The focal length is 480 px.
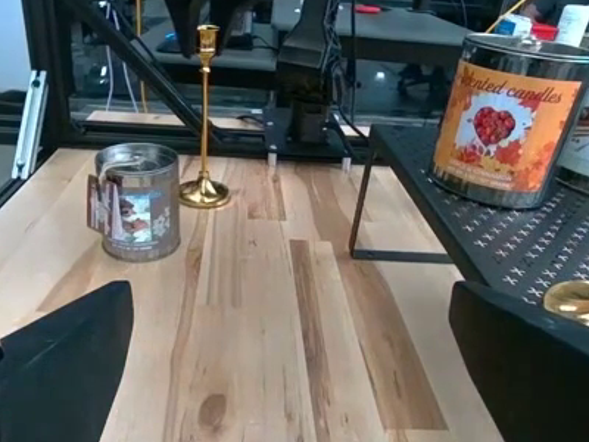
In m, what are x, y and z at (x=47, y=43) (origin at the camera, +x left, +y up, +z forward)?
(0.328, 0.236, 0.603)

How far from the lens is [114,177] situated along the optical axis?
0.398 metres

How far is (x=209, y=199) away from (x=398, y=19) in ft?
3.294

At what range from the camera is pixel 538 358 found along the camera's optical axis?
0.083 meters

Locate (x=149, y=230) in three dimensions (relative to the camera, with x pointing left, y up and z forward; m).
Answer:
(0.134, -0.009, 0.430)

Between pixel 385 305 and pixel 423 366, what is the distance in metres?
0.071

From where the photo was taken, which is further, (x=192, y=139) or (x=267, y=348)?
(x=192, y=139)

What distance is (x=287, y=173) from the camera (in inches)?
26.12

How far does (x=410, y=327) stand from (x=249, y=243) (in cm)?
17.9

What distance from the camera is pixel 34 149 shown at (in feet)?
1.937

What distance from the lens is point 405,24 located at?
1.257 m

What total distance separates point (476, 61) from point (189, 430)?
0.279 meters

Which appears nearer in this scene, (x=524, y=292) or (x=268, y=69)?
(x=524, y=292)

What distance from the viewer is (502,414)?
9.3 centimetres

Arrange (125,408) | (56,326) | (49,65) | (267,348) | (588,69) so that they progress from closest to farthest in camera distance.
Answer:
(56,326) < (588,69) < (125,408) < (267,348) < (49,65)

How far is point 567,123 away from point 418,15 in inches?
50.90

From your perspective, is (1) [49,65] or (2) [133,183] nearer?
(2) [133,183]

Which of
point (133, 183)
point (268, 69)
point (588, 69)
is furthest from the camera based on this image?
point (268, 69)

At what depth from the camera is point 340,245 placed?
20.11 inches

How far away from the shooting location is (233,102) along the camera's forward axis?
99.4 cm

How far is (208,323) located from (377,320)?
14.1 cm

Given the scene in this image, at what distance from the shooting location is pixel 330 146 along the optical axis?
701mm

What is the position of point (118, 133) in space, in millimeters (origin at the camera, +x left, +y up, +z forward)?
(263, 131, 692)
